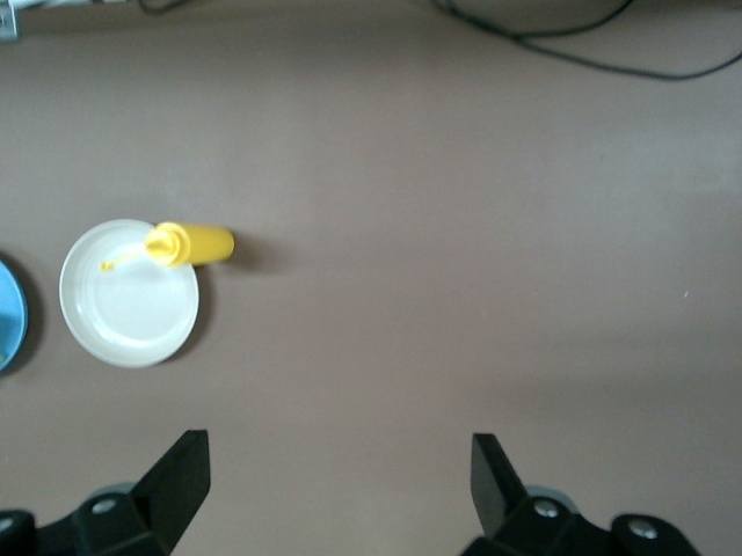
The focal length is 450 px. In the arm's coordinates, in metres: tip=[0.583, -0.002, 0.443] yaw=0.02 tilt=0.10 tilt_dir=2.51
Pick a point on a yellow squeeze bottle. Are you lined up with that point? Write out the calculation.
Yellow squeeze bottle: at (174, 243)
Spot straight below the gripper: (390, 306)
Error right in the image ≈ -0.218 m
Error up in the image ≈ 0.084 m
Image right, in the arm's axes = (cos(yaw), sin(yaw)) = (cos(0.02), sin(0.02)) = (1.000, 0.020)
Image up, in the arm's axes = (-sin(yaw), cos(yaw)) = (-0.020, 1.000)
Move = error right × image right + error up × image up = -0.218 × (1.000, 0.020) + 0.084 × (-0.020, 1.000) = (-0.220, 0.080) m
Target = tip + move = (0.583, -0.002) + (-0.220, 0.080) = (0.363, 0.078) m
Length of the move = √((-0.220)² + 0.080²) = 0.234 m
Lined up (within 0.02 m)? 0.234 ≥ 0.02, so no
